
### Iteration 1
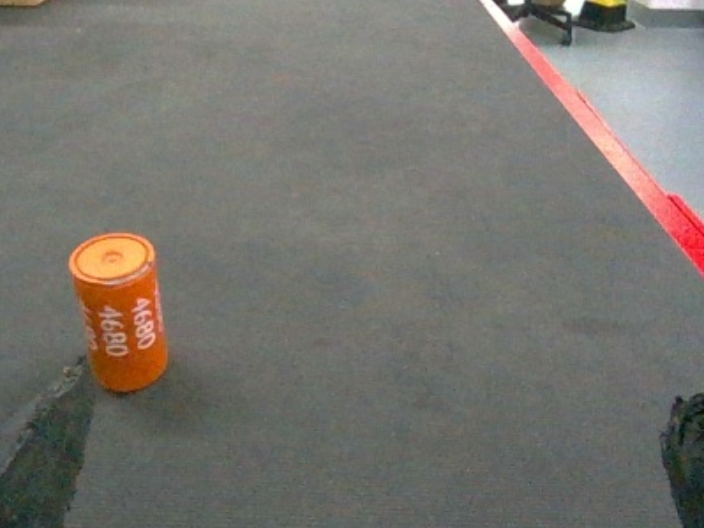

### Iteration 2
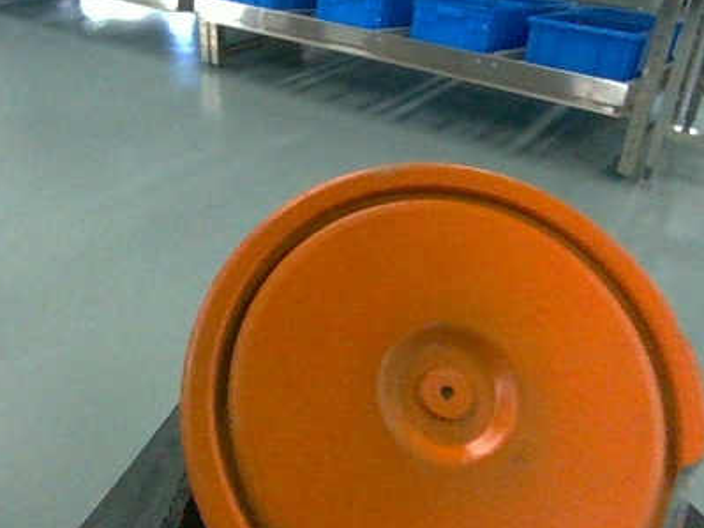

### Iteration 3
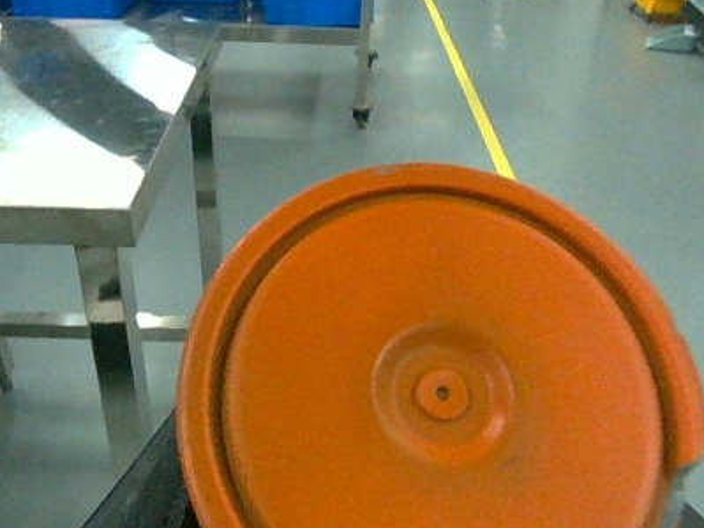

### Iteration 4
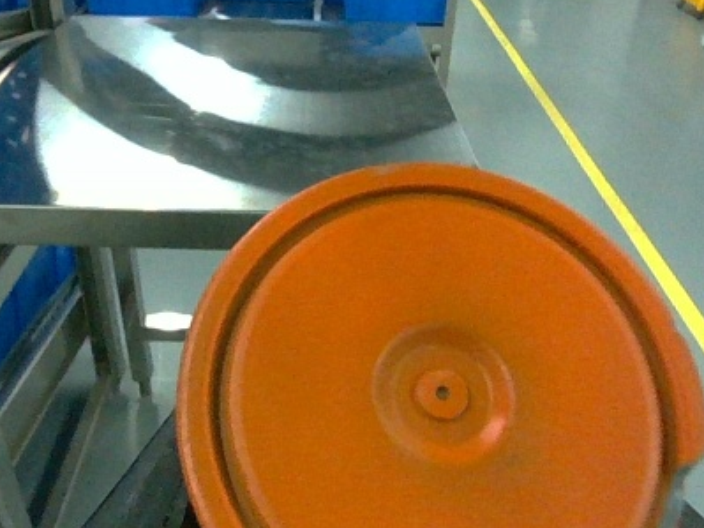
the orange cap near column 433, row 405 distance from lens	6.7 centimetres
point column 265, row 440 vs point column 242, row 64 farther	point column 242, row 64
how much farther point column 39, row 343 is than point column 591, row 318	110.6 centimetres
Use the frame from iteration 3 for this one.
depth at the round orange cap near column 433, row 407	6.8 centimetres
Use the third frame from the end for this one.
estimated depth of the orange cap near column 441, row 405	6.6 centimetres
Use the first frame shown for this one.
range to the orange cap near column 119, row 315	36.7 centimetres
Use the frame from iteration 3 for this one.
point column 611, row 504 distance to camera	6.7 centimetres
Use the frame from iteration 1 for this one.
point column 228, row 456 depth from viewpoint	37.1 centimetres
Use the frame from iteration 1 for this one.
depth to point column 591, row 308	50.0 centimetres
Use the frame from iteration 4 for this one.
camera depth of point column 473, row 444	6.7 centimetres
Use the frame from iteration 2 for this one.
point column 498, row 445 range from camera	6.7 centimetres
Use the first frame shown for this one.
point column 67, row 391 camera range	9.1 centimetres
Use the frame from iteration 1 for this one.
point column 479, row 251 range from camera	55.4 centimetres
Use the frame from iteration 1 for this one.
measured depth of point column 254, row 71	90.0 centimetres
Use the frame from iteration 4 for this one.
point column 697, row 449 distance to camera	6.7 centimetres
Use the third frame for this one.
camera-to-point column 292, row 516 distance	6.5 centimetres
